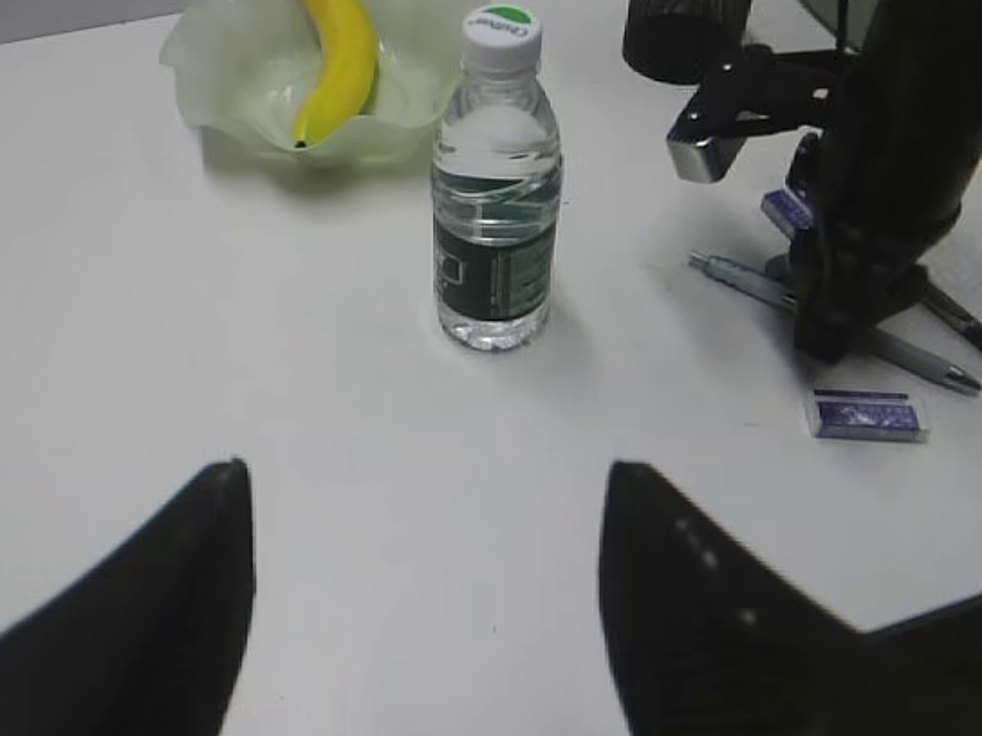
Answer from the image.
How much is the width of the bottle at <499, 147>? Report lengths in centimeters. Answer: Approx. 5.5 cm
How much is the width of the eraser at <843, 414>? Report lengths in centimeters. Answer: Approx. 2.2 cm
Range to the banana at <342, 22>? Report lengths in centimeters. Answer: Approx. 59.9 cm
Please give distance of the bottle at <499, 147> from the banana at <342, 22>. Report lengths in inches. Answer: Approx. 10.9 in
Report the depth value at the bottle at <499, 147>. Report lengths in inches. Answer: Approx. 14.3 in
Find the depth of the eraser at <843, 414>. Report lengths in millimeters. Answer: Approx. 407 mm
